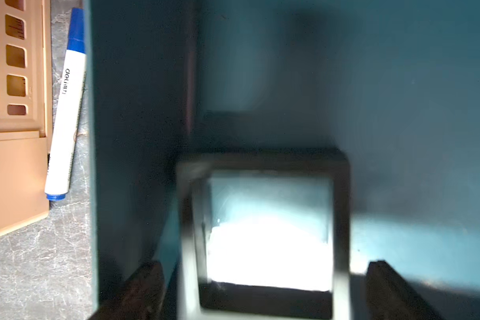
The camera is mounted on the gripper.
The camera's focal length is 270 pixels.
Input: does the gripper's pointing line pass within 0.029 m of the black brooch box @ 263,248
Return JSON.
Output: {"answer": true}
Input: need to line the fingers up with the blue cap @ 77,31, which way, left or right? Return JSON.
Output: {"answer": "left"}
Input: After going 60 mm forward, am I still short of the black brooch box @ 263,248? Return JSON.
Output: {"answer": false}
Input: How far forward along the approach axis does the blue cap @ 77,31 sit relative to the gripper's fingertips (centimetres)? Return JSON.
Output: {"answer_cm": 15.4}
